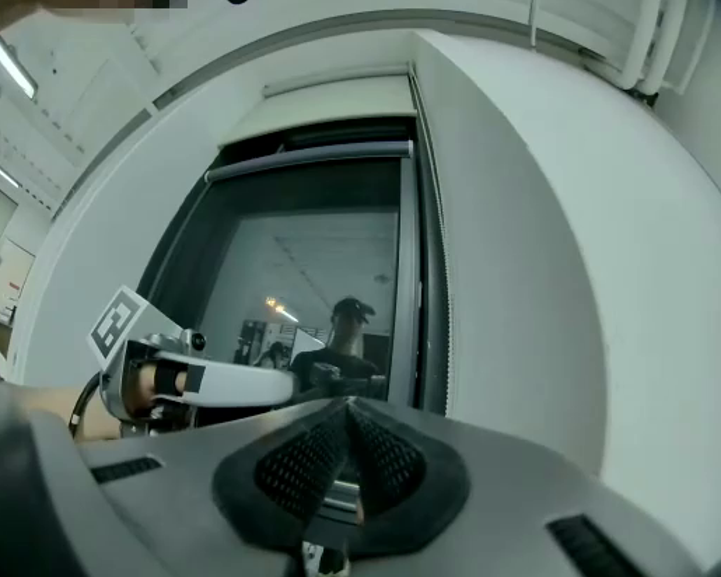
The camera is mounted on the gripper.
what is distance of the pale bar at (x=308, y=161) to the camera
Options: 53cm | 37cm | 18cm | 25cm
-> 53cm
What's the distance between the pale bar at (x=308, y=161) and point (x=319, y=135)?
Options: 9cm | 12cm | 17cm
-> 17cm
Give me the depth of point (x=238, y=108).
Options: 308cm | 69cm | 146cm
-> 69cm
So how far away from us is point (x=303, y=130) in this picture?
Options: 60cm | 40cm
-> 60cm
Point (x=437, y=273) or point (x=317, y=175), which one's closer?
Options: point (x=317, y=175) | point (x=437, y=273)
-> point (x=437, y=273)
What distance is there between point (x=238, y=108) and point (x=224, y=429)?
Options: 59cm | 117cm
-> 117cm
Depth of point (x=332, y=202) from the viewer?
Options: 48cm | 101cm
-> 48cm
